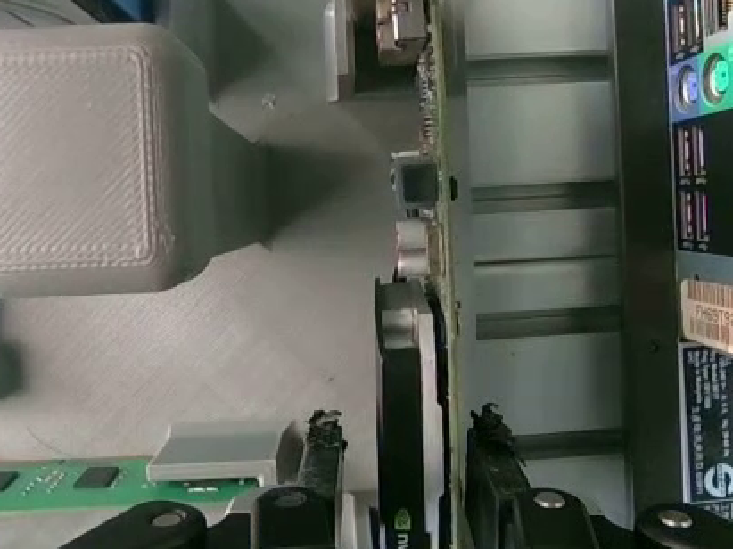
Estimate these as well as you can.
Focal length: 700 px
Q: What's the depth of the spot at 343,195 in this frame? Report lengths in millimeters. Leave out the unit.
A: 213
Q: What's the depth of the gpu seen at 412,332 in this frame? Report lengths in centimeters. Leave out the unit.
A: 14
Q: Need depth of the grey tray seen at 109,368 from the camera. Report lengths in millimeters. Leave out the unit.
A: 215
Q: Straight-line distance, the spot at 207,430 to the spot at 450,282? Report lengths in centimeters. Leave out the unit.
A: 11
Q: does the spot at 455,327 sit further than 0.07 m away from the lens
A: yes
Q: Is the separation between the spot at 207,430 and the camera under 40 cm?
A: yes
